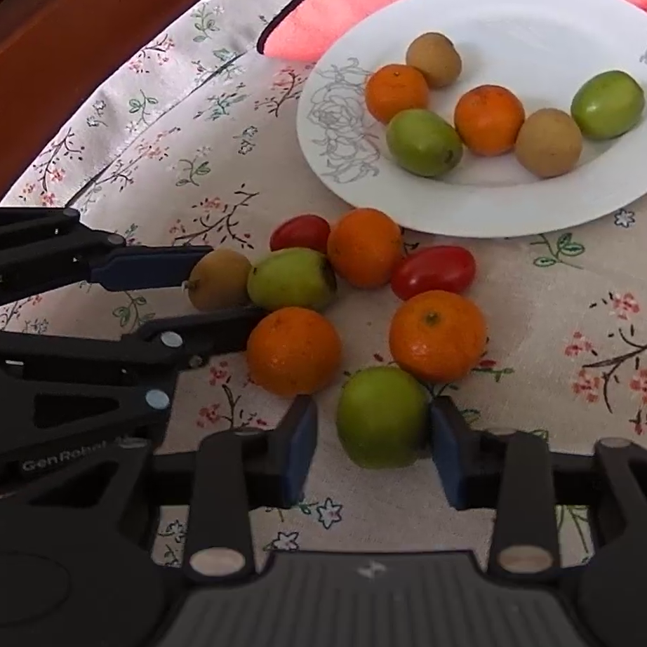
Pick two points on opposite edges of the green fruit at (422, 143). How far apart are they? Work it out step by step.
Actual span ≈ 2.7 cm
Opposite edges: (404, 169), (442, 118)
Span in the image = sqrt((442 - 404)^2 + (169 - 118)^2) = 64 px
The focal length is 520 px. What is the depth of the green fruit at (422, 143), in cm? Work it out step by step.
Distance = focal length * actual span / span in the image = 520 * 2.7 / 64 = 21.9 cm
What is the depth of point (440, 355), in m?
0.16
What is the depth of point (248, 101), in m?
0.32
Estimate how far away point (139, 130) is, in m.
0.35
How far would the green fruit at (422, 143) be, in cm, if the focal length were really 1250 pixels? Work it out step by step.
Distance = focal length * actual span / span in the image = 1250 * 2.7 / 64 = 52.7 cm
